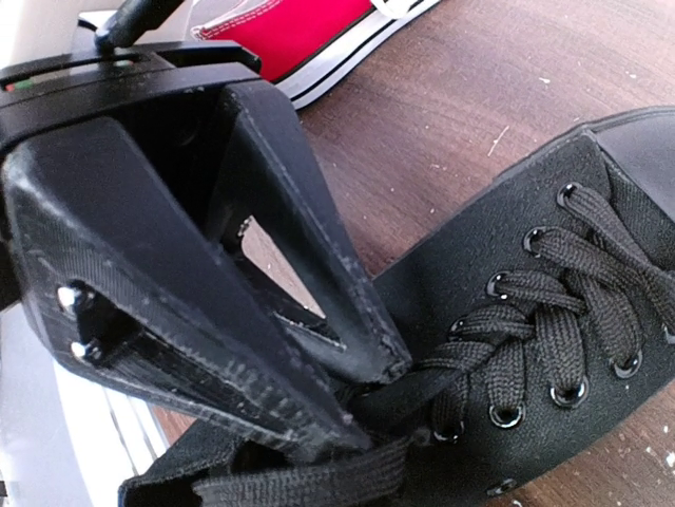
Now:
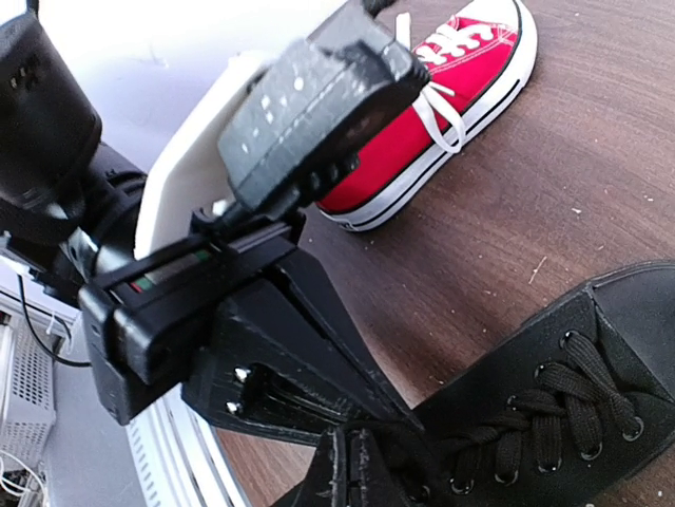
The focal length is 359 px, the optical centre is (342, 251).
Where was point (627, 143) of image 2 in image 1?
[602, 21]
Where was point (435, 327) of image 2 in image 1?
[370, 209]
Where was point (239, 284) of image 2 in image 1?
moved
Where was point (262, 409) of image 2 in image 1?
moved
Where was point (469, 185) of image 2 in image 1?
[416, 56]
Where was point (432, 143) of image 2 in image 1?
[374, 9]
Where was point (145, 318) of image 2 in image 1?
moved
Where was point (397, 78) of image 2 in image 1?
out of view
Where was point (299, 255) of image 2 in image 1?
moved
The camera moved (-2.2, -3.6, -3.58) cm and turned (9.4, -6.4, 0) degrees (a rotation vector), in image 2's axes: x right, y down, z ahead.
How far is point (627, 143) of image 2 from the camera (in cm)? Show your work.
Same point in image 1: (602, 21)
Lens distortion: too large to triangulate
Depth ≈ 17.0 cm
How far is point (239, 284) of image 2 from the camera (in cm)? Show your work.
Same point in image 1: it moved, so can't triangulate
Depth ≈ 10.2 cm
